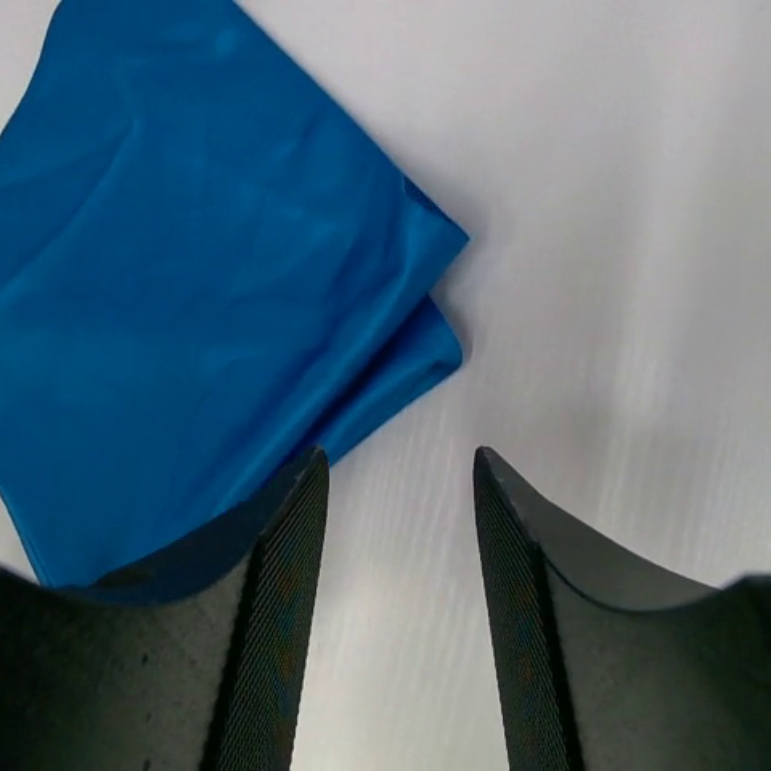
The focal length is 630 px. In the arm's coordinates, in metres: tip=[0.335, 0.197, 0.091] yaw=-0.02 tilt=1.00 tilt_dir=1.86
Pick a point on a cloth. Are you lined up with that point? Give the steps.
Cloth: pixel (172, 293)
Spot straight below the gripper: (492, 447)
Offset right in the picture ≈ -0.141 m
Offset up in the picture ≈ 0.063 m
Picture right, in the arm's axes = (cos(yaw), sin(yaw)) = (cos(-0.02), sin(-0.02)) = (1.000, -0.020)
Picture up, in the arm's axes = (-sin(yaw), cos(yaw)) = (0.020, 1.000)
Move = offset right × picture right + offset up × picture up = -0.141 × (1.000, -0.020) + 0.063 × (0.020, 1.000) = (-0.140, 0.066) m
Target = tip + move = (0.335, 0.197) + (-0.140, 0.066) = (0.195, 0.263) m
Length of the move = √((-0.140)² + 0.066²) = 0.155 m
Lined up (within 0.02 m)? 0.155 ≥ 0.02, so no
